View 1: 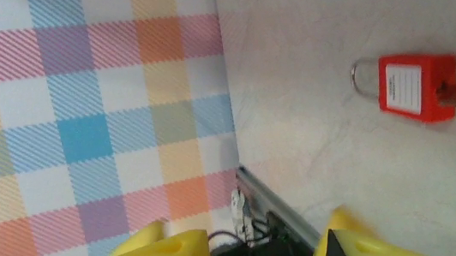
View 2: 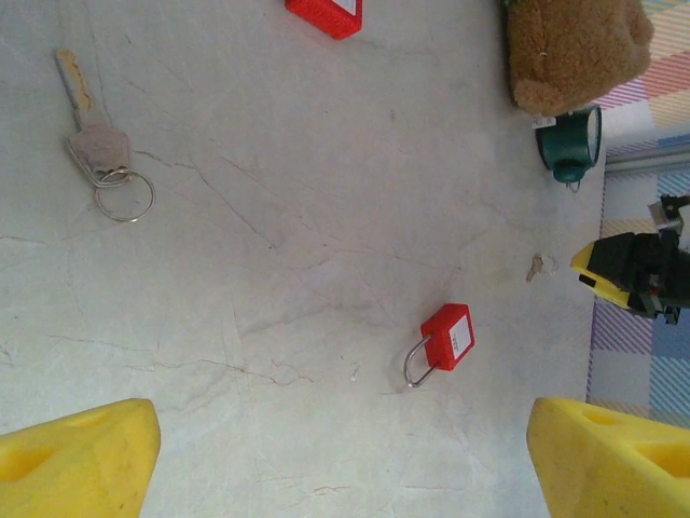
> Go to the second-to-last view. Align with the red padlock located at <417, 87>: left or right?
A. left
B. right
B. right
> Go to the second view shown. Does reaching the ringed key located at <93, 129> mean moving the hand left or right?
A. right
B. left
B. left
